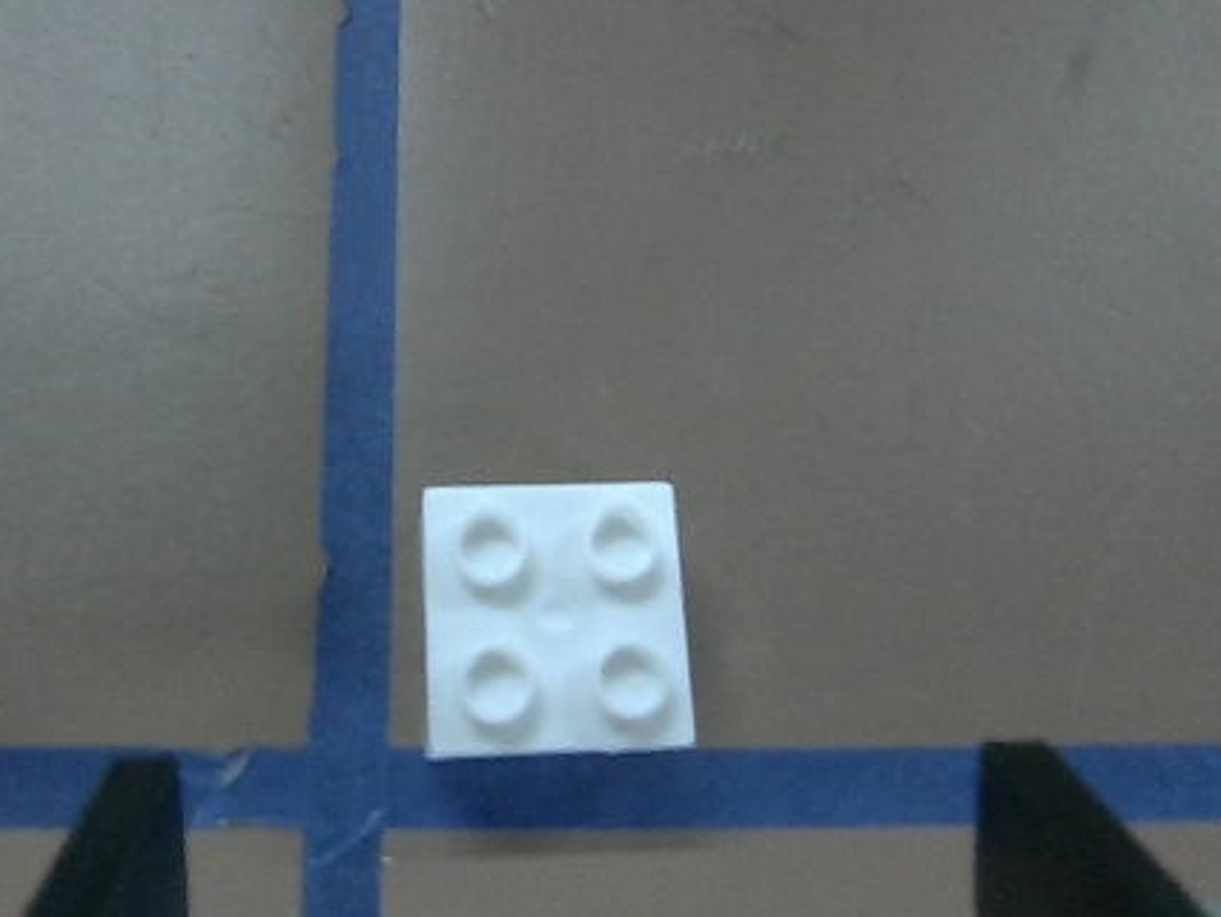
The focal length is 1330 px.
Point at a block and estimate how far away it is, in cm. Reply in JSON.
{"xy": [554, 580], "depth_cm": 16.3}
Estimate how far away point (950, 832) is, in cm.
17.5
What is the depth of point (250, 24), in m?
0.21
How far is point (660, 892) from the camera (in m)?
0.17
